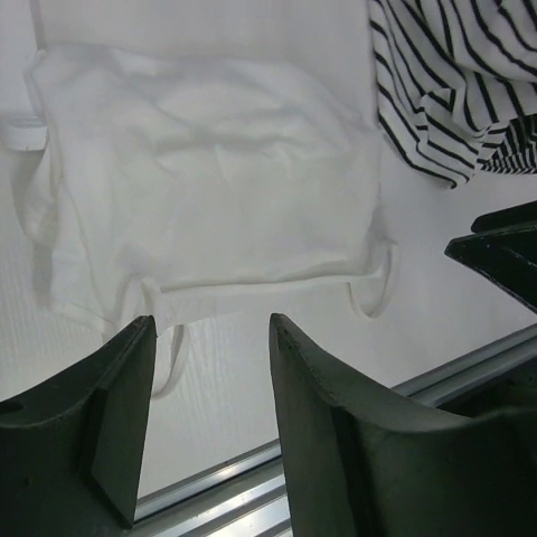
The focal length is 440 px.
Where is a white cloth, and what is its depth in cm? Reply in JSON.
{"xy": [204, 187], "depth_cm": 31.2}
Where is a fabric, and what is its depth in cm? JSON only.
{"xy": [469, 69], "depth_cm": 41.2}
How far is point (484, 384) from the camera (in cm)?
47.3
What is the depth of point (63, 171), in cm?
25.4
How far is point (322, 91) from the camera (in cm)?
34.8
